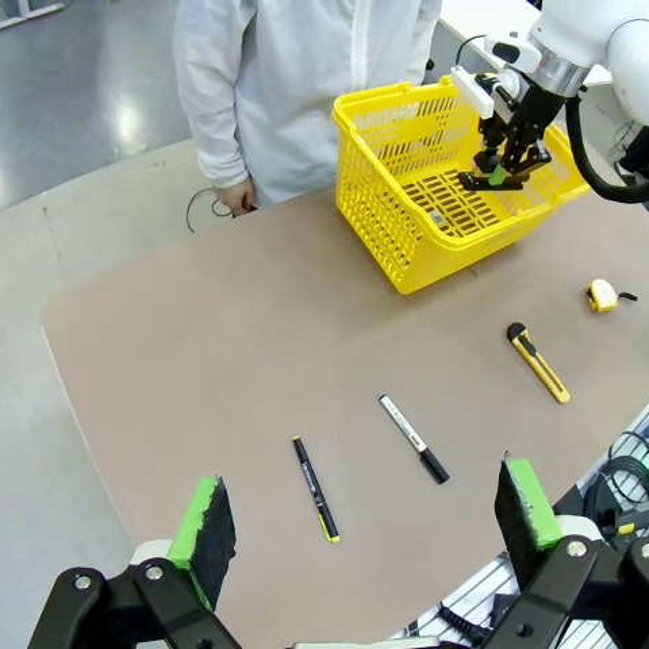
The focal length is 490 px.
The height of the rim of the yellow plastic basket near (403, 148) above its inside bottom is 184 mm.
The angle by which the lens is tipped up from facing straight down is 28°.
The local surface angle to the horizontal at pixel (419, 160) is 83°.
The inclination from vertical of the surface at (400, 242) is 7°.
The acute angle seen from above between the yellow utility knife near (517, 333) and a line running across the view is 58°.
